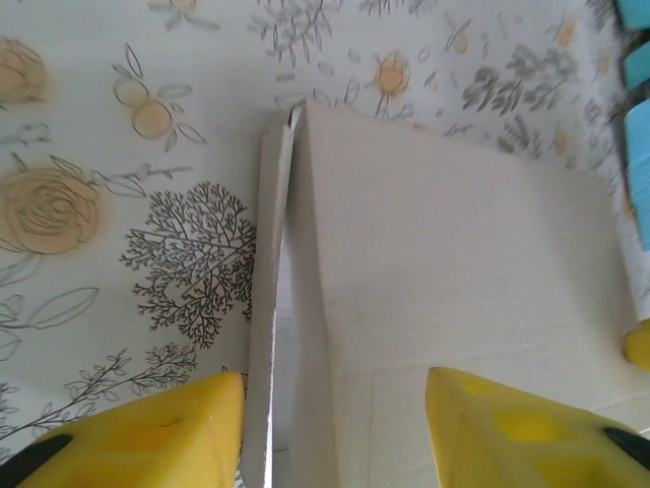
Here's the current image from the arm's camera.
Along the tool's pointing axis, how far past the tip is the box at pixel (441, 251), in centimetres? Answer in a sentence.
Looking down the gripper's axis, the fingertips are behind the box at pixel (441, 251) by 6.1 cm.
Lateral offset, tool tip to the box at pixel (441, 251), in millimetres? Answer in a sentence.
For the fingers to line up with the box at pixel (441, 251), the hand should shift 40 mm to the right.
